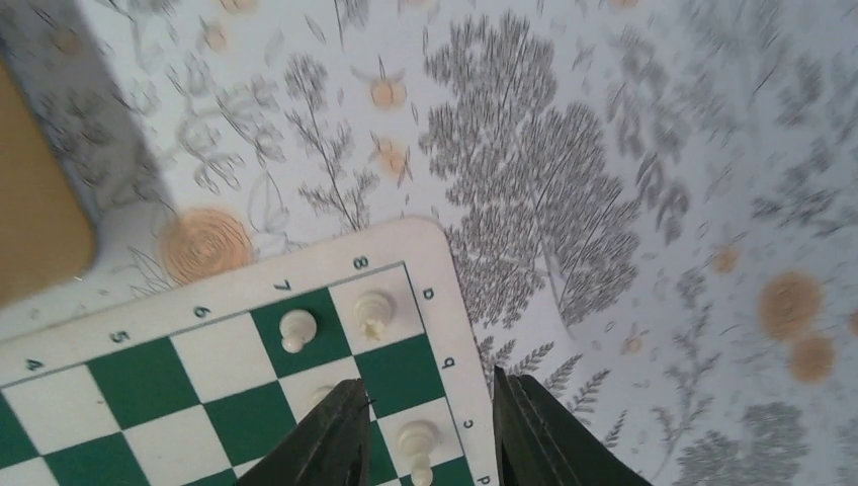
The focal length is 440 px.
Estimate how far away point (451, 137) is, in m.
0.195
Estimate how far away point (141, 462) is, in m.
0.204
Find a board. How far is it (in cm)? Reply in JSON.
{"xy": [159, 390], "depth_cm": 19.8}
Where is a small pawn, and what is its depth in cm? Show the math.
Position in the image: (295, 323)
Opposite edges: (281, 343), (310, 315)
Size in pixels = sqrt((310 - 281)^2 + (343 - 315)^2) = 40 px
True size ≈ 1.7 cm
Depth = focal length * true size / size in pixels = 440 * 1.7 / 40 = 18.7 cm
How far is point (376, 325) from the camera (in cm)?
20.1
